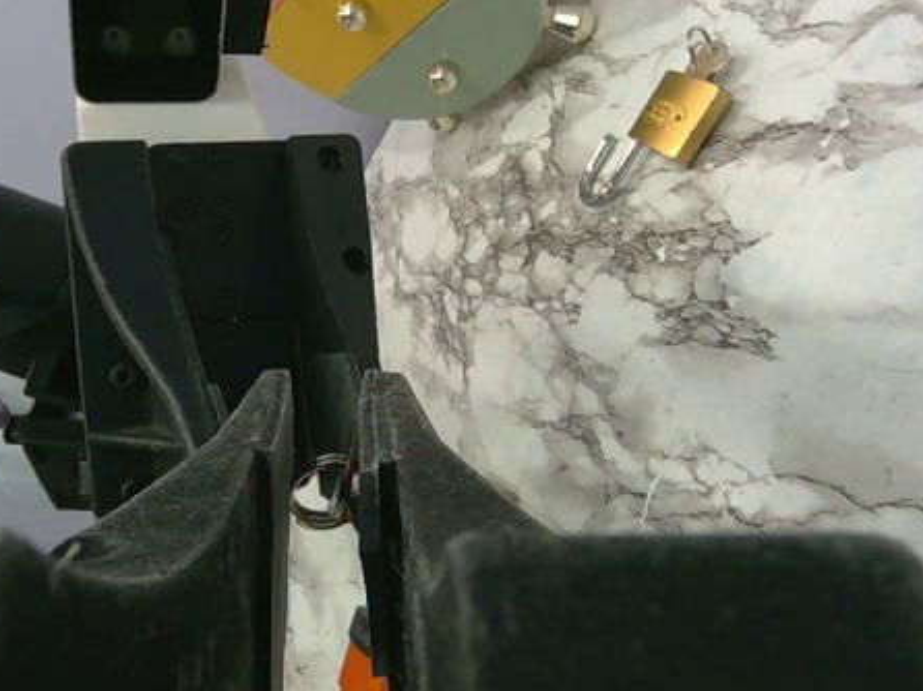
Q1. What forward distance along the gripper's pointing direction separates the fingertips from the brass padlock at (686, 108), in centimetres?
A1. ~23.3 centimetres

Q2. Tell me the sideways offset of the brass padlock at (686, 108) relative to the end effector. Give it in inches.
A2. 6.5 inches right

